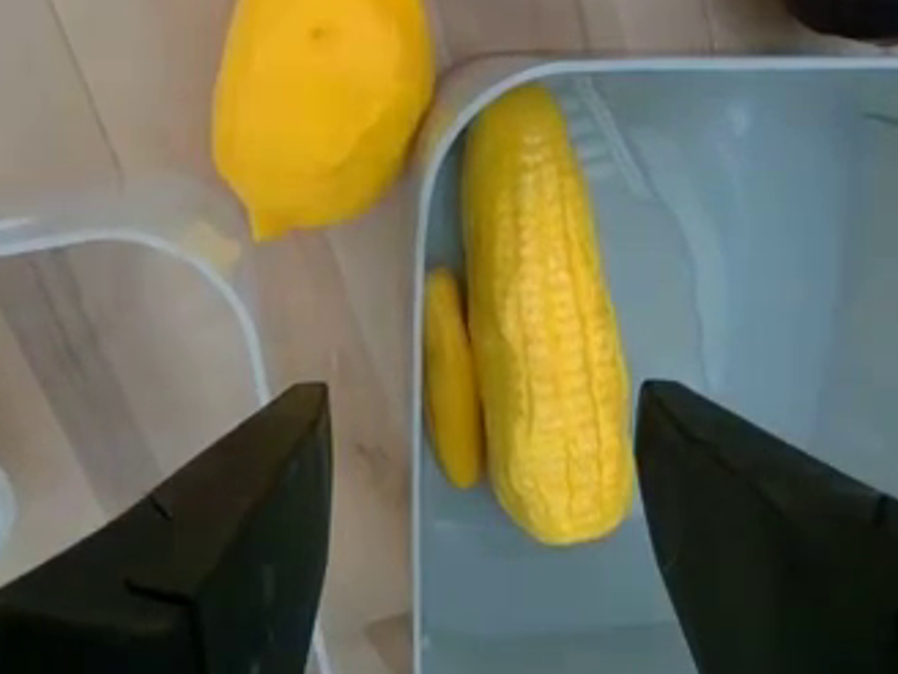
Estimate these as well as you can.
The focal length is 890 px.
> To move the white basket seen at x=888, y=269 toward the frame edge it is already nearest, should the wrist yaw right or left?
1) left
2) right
1
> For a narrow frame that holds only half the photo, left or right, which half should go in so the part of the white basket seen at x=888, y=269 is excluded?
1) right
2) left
2
